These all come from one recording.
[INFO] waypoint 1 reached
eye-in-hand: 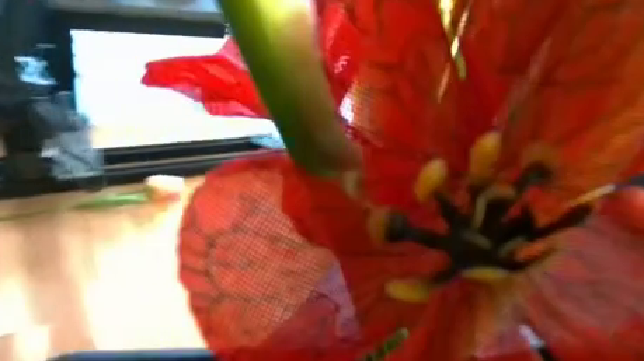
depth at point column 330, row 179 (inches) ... 3.1
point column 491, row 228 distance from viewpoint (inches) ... 2.8
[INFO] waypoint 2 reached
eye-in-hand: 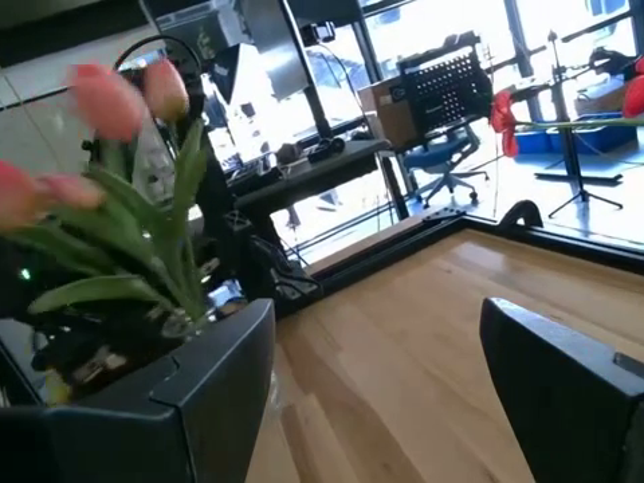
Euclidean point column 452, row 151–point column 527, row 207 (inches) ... 126.6
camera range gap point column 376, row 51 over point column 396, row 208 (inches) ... 32.1
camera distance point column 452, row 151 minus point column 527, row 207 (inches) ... 119.2
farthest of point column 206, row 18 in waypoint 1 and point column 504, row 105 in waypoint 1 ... point column 206, row 18 in waypoint 1
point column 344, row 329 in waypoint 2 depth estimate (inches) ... 23.1
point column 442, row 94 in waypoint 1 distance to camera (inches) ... 2.9
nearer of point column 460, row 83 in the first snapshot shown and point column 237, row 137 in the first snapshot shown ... point column 460, row 83 in the first snapshot shown
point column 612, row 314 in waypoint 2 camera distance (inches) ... 16.2
